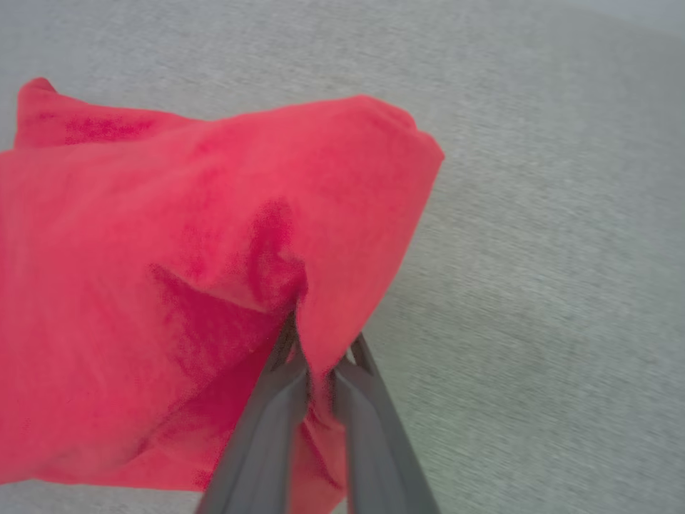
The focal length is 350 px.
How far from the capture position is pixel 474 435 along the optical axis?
0.490 ft

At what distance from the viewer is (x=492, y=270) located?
165 millimetres

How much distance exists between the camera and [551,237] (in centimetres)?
17.0

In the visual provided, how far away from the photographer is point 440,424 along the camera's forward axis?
0.491ft

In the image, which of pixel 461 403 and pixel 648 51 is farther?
pixel 648 51

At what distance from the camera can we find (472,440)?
149 millimetres

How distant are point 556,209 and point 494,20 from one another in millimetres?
126

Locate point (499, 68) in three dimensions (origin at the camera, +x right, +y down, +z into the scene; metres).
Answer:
(0.087, -0.105, 0.199)

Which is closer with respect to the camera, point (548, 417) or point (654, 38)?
point (548, 417)

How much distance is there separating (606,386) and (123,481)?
0.208 metres

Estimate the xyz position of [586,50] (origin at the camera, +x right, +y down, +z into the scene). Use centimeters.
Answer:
(14.2, -12.1, 20.9)

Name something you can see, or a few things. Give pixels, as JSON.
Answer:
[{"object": "red cloth", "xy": [109, 285]}]

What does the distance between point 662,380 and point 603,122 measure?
0.425 feet

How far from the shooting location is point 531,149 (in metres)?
0.183

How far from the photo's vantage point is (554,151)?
18.4 cm

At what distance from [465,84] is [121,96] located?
190 millimetres

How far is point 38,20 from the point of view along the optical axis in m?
0.202

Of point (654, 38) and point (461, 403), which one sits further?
point (654, 38)
